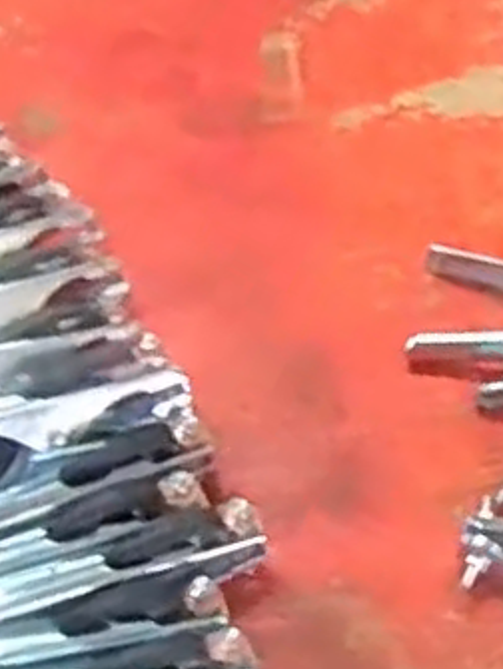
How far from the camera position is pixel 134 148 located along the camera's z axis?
65.6cm

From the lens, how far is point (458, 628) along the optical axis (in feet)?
1.65

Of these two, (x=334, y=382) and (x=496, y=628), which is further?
(x=334, y=382)

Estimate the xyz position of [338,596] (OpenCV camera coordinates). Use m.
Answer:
(0.037, 0.113, 0.515)

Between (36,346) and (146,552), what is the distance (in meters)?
0.12

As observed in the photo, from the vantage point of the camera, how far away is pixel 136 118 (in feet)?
2.19

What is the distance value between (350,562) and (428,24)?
317 mm

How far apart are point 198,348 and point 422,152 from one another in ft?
0.54

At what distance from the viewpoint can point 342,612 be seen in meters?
0.51

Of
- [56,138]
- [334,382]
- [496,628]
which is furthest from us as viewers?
[56,138]

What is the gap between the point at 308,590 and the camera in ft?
1.69

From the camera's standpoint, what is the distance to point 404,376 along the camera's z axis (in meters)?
0.57

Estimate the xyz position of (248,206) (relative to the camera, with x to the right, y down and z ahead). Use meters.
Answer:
(-0.001, -0.064, 0.639)

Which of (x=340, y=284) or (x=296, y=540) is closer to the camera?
(x=296, y=540)

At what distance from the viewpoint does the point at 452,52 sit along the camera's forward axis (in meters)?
0.67

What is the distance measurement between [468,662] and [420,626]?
0.03 m

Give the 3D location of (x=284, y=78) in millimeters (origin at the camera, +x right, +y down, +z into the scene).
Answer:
(19, -135, 674)

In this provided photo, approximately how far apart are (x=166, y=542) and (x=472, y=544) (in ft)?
0.42

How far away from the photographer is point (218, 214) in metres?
0.64

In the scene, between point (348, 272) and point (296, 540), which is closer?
point (296, 540)

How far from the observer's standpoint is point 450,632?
504mm

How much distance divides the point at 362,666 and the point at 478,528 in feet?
0.25

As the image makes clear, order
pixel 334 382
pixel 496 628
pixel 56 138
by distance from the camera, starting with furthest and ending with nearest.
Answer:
1. pixel 56 138
2. pixel 334 382
3. pixel 496 628
